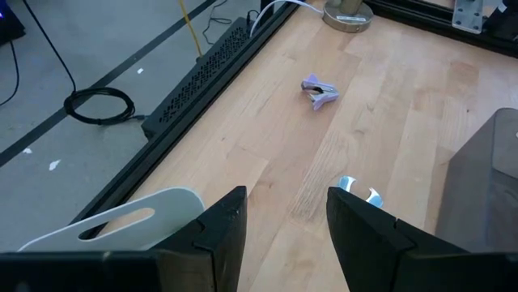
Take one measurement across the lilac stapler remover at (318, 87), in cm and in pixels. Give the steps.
Real size: about 4.6 cm
Endpoints: (311, 74), (326, 101)
Apparent size = sqrt((326 - 311)^2 + (101 - 74)^2) = 31 px
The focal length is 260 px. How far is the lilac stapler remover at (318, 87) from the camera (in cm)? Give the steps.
Distance from the camera = focal length * real size / apparent size = 260 * 4.6 / 31 = 38.6 cm
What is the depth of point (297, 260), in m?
0.26
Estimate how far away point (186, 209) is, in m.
0.24
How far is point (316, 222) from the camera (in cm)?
28.4
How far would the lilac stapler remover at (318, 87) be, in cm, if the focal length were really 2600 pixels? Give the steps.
Distance from the camera = focal length * real size / apparent size = 2600 * 4.6 / 31 = 385.8 cm
